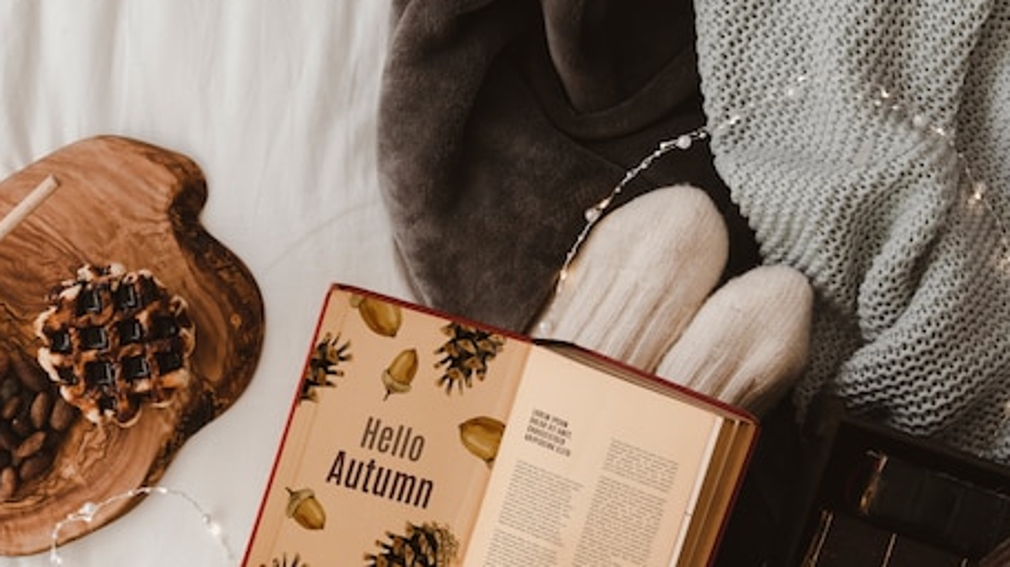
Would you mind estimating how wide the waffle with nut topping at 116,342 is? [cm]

9.9

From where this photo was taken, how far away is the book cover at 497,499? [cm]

96.3

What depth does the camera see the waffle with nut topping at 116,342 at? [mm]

1055

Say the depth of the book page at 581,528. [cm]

95.9

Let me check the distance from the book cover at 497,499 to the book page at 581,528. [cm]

5.0

